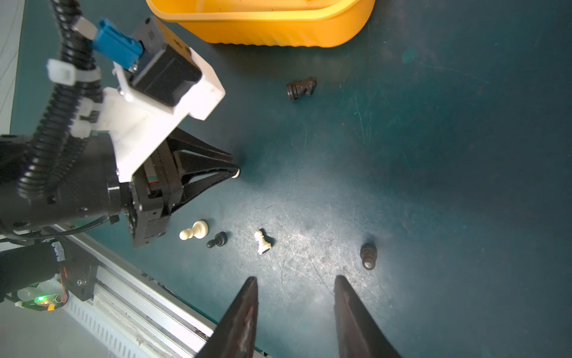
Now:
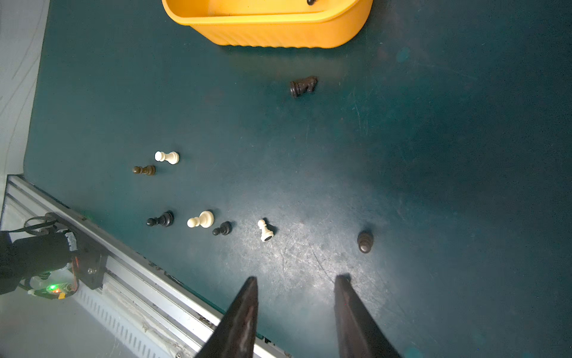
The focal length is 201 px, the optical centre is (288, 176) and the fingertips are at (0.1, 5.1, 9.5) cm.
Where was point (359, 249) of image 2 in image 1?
[363, 264]
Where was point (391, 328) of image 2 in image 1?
[397, 344]
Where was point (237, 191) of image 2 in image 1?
[233, 200]
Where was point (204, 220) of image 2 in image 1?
[198, 231]
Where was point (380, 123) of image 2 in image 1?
[384, 130]
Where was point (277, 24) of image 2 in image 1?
[272, 21]
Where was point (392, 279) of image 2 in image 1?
[397, 294]
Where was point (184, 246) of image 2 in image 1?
[178, 257]
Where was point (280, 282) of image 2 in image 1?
[279, 296]
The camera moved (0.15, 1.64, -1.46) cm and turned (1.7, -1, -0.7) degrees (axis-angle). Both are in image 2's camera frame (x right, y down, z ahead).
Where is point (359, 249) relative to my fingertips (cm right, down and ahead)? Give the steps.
In image 1: (363, 264)
Lens distortion: small
Corrected for the turn = (363, 264) rotated by (-1.7, 1, 0.7) degrees = (367, 273)
Parallax in y = 273 − 249 = 24 px
Pixels from centre = 273 − 176 = 97 px
Depth = (focal length × move down − pixels from centre × move ahead) ÷ parallax = (201 × 1.64 − 97 × (-1.46)) ÷ 24 = (329.64 − (-141.62)) ÷ 24 = 471.26 ÷ 24 = 19.6 cm
Right of the camera ≈ 6.9 cm
Down from the camera ≈ 6.7 cm
From the fingertips = (right, down, depth) − fingertips = (6.9, 6.7, 19.6) − (0.1, 5.1, 9.5) = (6.8, 1.6, 10.1) cm
Between the fingers? no
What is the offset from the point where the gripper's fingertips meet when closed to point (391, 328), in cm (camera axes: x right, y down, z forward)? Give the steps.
In image 1: (397, 344)
Lens distortion: small
Corrected for the turn = (397, 344) rotated by (-1.7, 1, 0.7) degrees = (402, 358)
Parallax in y = 358 − 328 = 30 px
Pixels from centre = 358 − 176 = 182 px
Depth = (focal length × move down − pixels from centre × move ahead) ÷ parallax = (201 × 1.64 − 182 × (-1.46)) ÷ 30 = (329.64 − (-265.72)) ÷ 30 = 595.36 ÷ 30 = 19.8 cm
Right of the camera ≈ 10.1 cm
Down from the camera ≈ 14.0 cm
From the fingertips = (right, down, depth) − fingertips = (10.1, 14.0, 19.8) − (0.1, 5.1, 9.5) = (10.0, 8.9, 10.3) cm
Between the fingers? no
